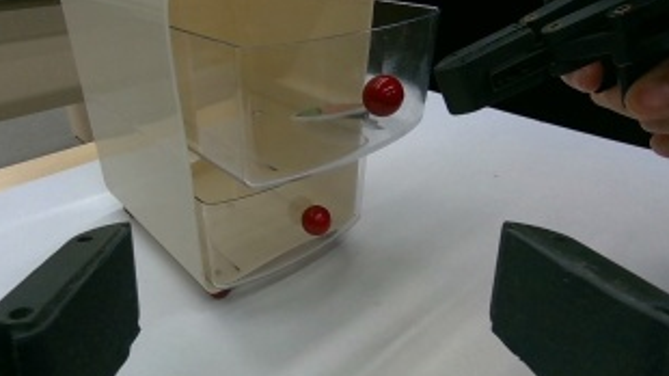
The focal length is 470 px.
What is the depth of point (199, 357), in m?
0.26
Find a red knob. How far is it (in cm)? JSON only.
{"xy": [385, 91], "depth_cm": 19.5}
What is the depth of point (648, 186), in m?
0.40
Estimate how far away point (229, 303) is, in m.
0.29
